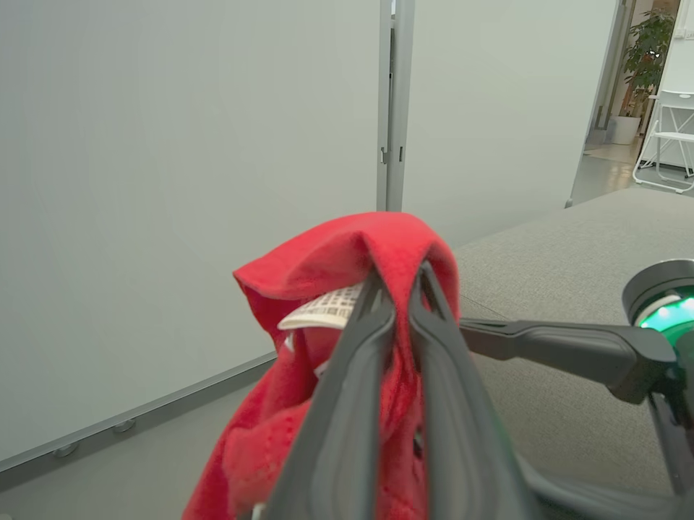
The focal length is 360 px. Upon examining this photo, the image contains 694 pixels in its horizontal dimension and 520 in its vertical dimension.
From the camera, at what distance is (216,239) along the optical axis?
2.114ft

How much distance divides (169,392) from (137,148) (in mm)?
444

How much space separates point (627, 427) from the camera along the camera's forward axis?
35.4 cm

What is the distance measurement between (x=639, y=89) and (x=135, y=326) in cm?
544.2

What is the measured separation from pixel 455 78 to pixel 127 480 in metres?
1.046

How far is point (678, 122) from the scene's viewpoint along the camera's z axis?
276.7 cm

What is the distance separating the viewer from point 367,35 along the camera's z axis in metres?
0.653

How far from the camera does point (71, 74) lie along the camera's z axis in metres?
0.456

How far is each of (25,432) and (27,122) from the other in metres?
0.472

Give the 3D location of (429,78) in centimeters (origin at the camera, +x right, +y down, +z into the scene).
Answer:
(18.7, -41.6, 77.4)

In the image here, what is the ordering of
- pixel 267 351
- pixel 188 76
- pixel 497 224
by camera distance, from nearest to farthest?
pixel 188 76 < pixel 267 351 < pixel 497 224

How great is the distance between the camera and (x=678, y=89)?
288.8cm

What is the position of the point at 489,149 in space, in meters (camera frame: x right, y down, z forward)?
(0.415, -0.325, 0.979)

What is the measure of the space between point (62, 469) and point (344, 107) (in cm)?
82.0

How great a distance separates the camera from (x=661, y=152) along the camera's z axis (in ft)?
9.744

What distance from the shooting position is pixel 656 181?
2.954 meters

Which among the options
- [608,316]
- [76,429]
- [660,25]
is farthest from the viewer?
[660,25]

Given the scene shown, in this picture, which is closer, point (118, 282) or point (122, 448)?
point (118, 282)

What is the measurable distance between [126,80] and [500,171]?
37.53 inches

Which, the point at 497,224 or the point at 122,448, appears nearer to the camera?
the point at 122,448

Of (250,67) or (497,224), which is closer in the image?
(250,67)

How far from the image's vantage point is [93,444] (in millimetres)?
695

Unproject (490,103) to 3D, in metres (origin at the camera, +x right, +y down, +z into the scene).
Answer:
(0.394, -0.431, 0.914)
